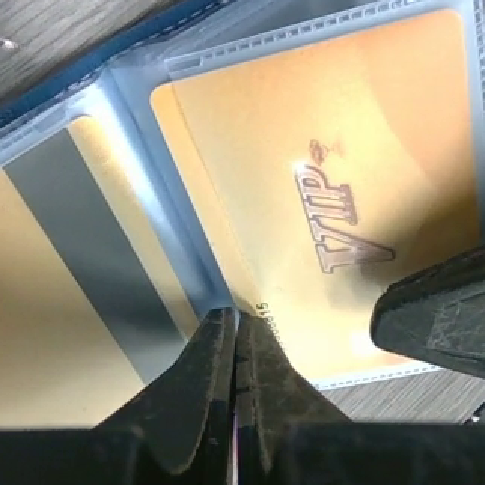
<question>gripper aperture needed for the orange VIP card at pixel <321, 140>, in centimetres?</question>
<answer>5.4</answer>
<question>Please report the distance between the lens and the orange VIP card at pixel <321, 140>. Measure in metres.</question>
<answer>0.119</answer>
